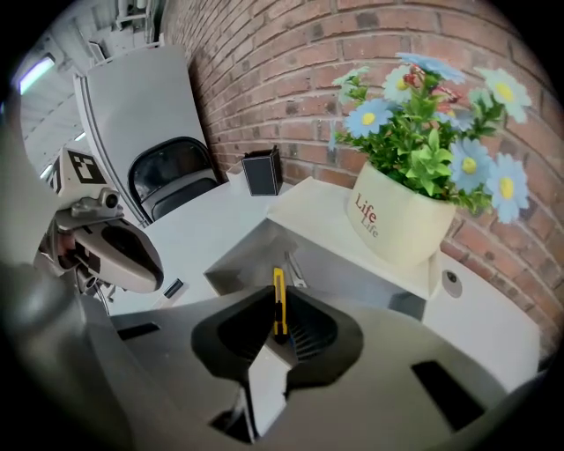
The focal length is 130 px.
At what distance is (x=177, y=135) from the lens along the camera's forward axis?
1.575 ft

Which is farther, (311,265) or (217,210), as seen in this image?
(217,210)

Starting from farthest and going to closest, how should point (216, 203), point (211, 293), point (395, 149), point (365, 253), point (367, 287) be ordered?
point (216, 203) → point (211, 293) → point (367, 287) → point (365, 253) → point (395, 149)

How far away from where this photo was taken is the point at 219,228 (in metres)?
0.306

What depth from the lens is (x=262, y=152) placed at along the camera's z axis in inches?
13.84

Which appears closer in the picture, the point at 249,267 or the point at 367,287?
the point at 367,287

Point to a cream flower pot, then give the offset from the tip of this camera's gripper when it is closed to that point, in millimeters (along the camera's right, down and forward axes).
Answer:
[397,221], offset (108, -55, -9)

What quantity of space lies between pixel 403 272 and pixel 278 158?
0.397 meters

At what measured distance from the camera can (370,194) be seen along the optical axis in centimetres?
12.0

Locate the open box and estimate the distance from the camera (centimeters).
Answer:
[242,260], 19.1 centimeters

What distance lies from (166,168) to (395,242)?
2.669 feet

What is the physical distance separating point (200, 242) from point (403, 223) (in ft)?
1.153

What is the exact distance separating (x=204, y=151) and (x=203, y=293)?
69.0 cm

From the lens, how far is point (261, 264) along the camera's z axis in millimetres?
211

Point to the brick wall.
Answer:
[291, 71]

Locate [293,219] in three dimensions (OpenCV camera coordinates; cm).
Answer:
(1.3, -0.6, 18.9)

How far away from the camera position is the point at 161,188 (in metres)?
0.504

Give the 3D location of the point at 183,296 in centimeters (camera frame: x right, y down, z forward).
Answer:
(-17.4, 12.7, 18.2)

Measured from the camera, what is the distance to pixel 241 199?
401 mm

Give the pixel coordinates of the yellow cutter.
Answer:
(279, 309)

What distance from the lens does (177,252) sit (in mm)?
259
